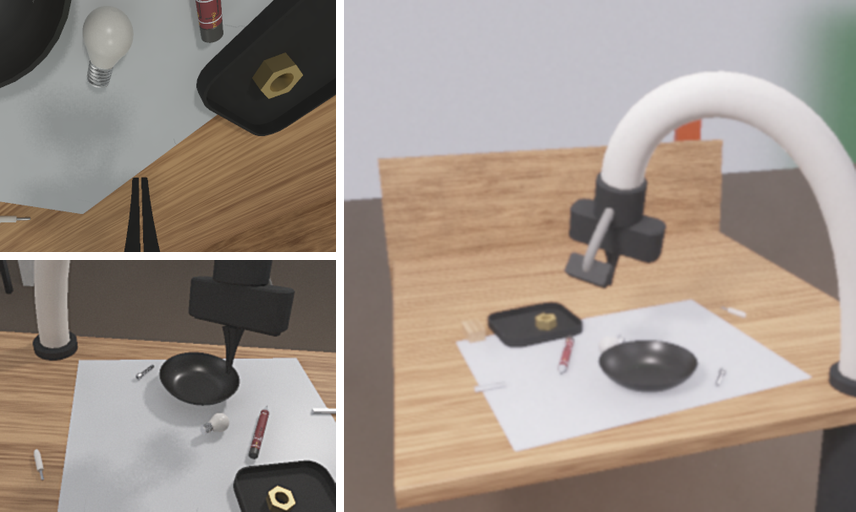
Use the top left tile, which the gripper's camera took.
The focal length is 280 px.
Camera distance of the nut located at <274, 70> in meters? 0.248m
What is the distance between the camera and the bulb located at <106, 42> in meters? 0.166m
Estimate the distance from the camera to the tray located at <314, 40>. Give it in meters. 0.257m
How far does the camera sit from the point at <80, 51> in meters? 0.199m
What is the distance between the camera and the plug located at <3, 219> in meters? 0.329m
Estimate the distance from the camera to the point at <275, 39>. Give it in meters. 0.243m
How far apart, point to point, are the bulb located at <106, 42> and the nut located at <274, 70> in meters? 0.148m
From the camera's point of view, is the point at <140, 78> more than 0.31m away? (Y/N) N
